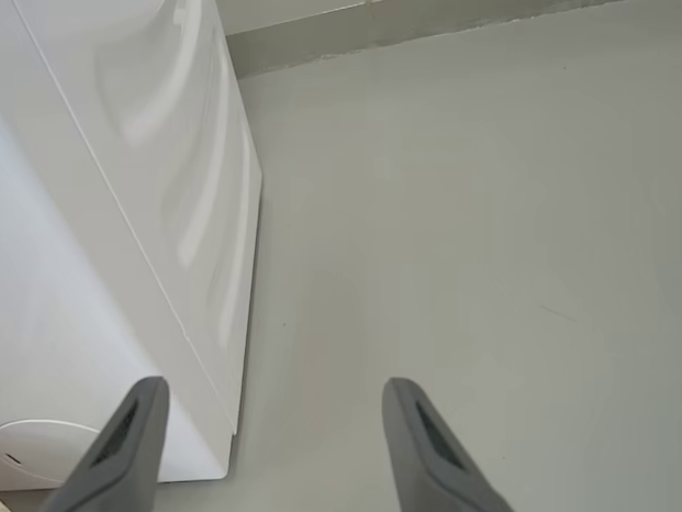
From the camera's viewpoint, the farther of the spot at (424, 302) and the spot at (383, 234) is the spot at (383, 234).
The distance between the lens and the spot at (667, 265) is 55.5 centimeters.
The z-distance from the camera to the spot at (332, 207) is 69.6 centimeters.
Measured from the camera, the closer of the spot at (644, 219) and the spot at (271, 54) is the spot at (644, 219).
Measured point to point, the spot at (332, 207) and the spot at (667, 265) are 35.2 centimeters apart.
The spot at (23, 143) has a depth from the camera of 20.9 centimeters.
